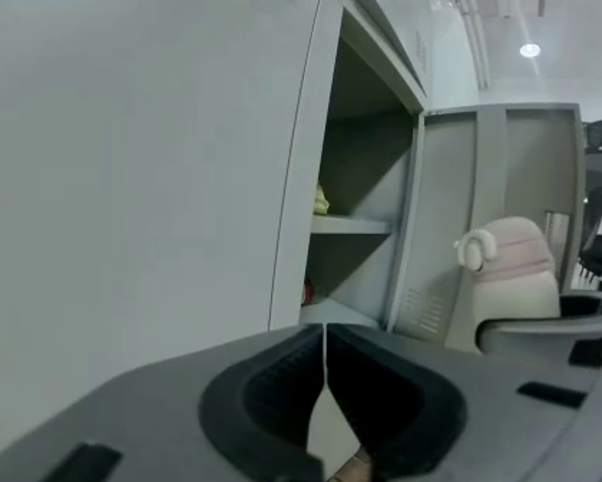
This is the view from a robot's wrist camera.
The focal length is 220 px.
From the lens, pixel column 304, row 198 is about 15.4 centimetres away.
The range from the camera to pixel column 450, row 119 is 27.2 centimetres.
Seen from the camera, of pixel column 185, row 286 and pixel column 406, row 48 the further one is pixel column 406, row 48.
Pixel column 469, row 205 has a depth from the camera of 26.8 centimetres.
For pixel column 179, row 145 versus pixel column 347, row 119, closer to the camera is pixel column 179, row 145.
